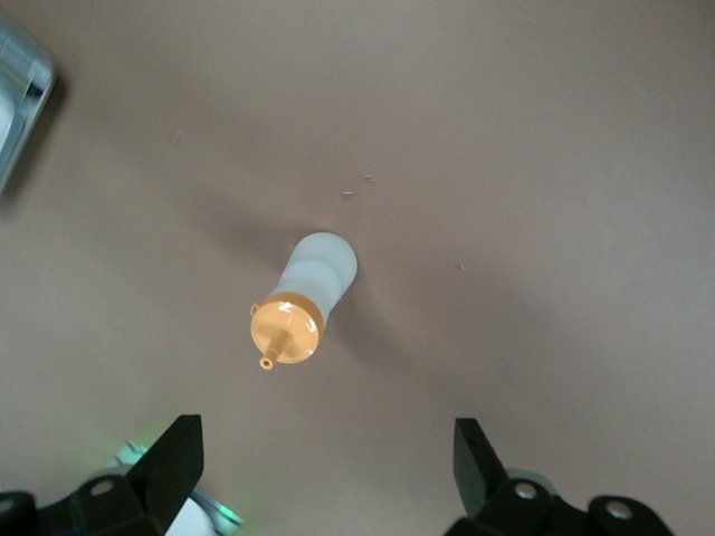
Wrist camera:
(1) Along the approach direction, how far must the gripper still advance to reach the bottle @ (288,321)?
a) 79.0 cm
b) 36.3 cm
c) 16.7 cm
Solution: c)
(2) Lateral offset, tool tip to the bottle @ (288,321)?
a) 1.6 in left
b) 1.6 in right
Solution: a)
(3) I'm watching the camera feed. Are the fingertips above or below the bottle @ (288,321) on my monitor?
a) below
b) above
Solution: a)
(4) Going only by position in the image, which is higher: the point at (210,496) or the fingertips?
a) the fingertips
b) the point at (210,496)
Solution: a)
